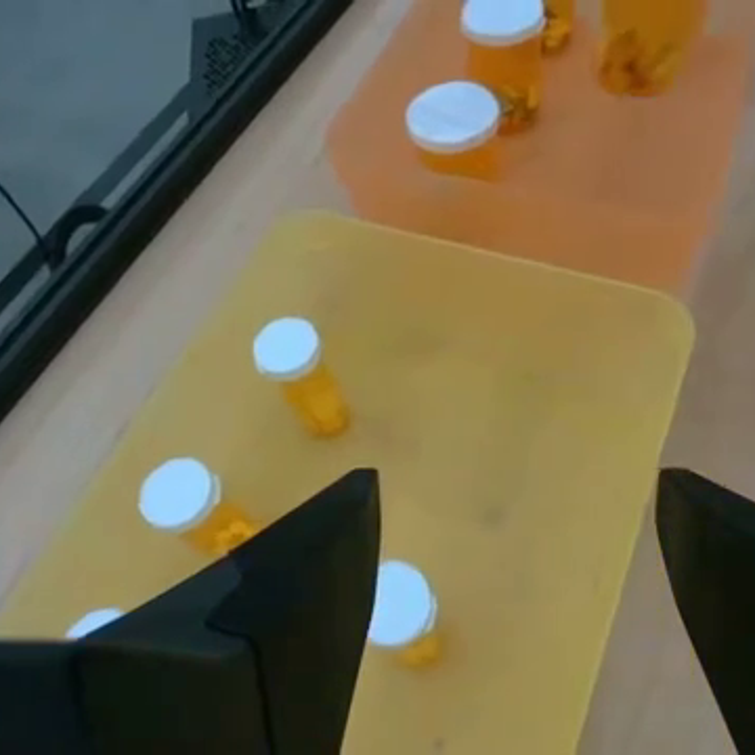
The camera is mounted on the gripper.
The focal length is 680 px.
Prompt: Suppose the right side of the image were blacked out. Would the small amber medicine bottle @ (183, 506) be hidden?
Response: no

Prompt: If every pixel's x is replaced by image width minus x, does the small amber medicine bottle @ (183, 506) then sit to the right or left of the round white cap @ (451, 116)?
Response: right

